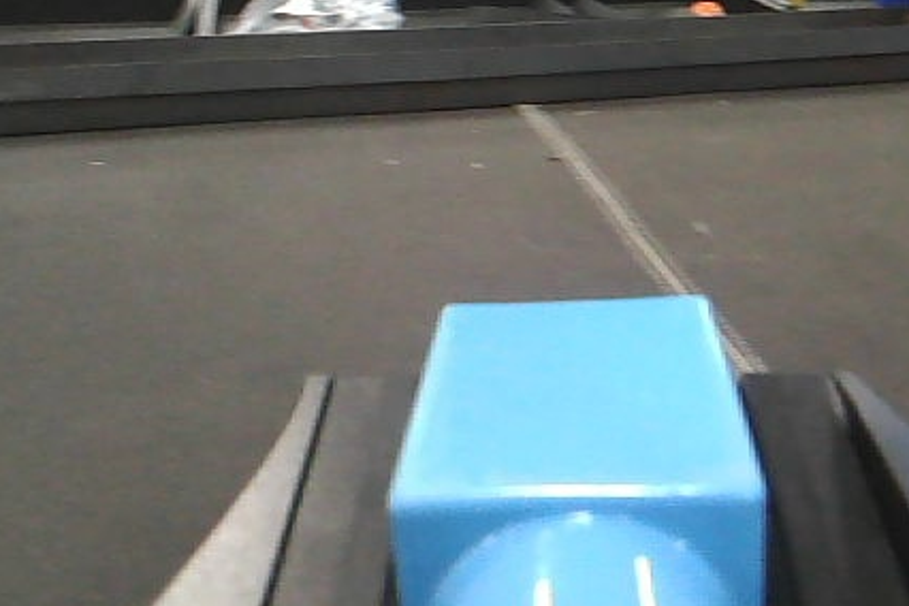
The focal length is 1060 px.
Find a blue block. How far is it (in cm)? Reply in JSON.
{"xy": [579, 489], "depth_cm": 8.6}
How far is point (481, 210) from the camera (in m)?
1.006
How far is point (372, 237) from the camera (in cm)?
93.1
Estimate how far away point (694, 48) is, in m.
1.431
